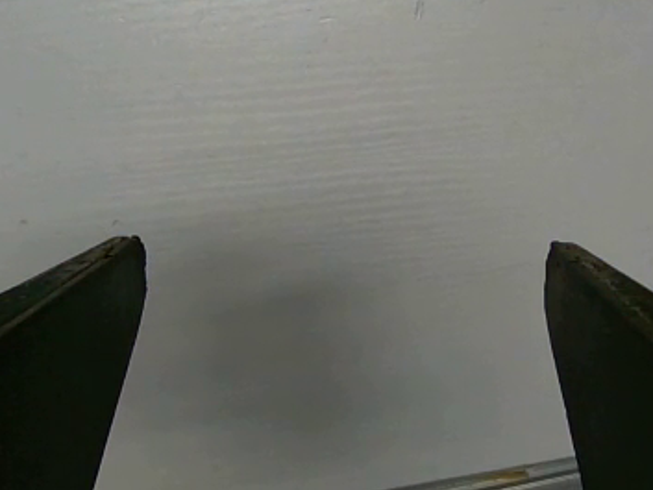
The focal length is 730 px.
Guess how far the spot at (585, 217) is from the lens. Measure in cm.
Looks like 30.2 cm.
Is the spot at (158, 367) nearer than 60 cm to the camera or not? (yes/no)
yes
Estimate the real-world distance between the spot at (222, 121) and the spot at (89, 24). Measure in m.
Best guess: 0.060 m.
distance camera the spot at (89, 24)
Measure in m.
Depth: 0.265 m.
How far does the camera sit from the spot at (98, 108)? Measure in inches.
About 10.8 in.
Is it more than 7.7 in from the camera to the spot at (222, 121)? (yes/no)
yes
